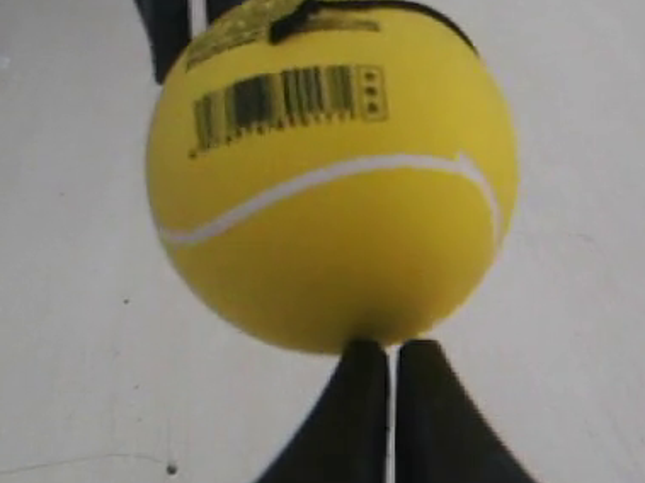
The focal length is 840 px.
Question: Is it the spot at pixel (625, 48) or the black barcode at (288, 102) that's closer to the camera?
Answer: black barcode at (288, 102)

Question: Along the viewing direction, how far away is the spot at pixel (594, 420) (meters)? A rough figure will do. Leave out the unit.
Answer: 0.28

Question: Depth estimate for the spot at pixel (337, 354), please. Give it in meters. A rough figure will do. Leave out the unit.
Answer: 0.12

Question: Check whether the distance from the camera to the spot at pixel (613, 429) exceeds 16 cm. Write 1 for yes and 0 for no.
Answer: 1

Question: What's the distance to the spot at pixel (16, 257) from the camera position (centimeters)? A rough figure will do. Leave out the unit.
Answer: 38

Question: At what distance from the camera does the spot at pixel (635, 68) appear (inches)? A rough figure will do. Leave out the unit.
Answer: 17

